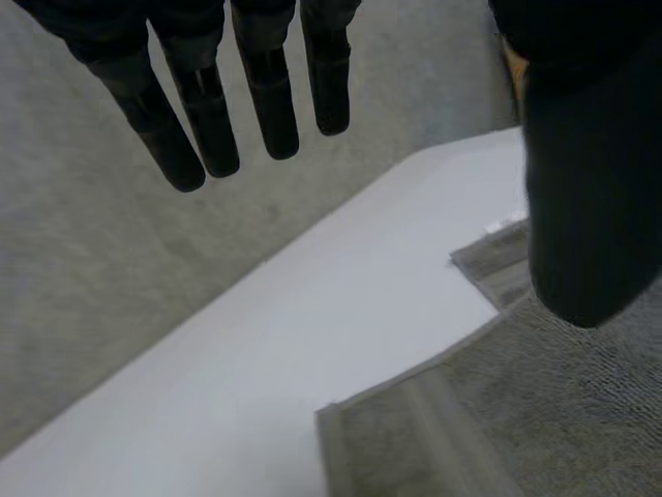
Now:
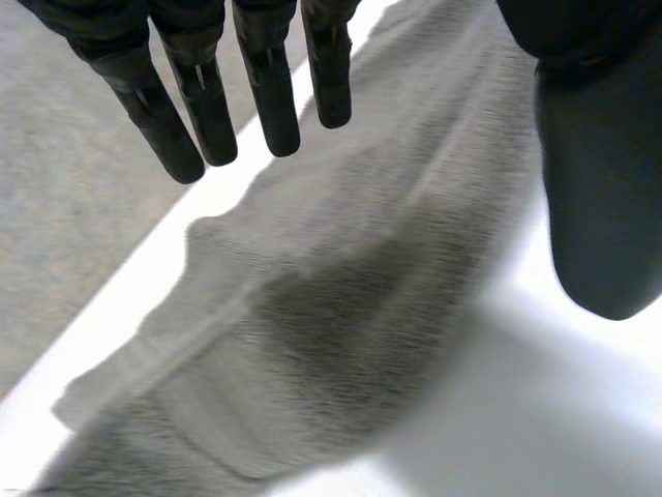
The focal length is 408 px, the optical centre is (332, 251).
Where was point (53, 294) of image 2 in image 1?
out of view
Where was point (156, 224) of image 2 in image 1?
[115, 372]
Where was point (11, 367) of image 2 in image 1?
out of view
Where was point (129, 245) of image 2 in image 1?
[76, 394]
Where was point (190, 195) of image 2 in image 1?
[164, 346]
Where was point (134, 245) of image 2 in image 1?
[82, 394]
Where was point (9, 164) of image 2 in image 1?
out of view
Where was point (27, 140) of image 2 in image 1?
[5, 263]
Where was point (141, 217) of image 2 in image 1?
[100, 362]
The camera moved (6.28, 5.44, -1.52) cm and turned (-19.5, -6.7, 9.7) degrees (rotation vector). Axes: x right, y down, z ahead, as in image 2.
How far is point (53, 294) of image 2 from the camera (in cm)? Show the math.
Same point in image 1: out of view, so can't triangulate
Estimated depth: about 61.1 cm
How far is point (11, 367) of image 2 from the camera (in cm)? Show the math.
Same point in image 1: out of view, so can't triangulate
Estimated depth: about 59.9 cm
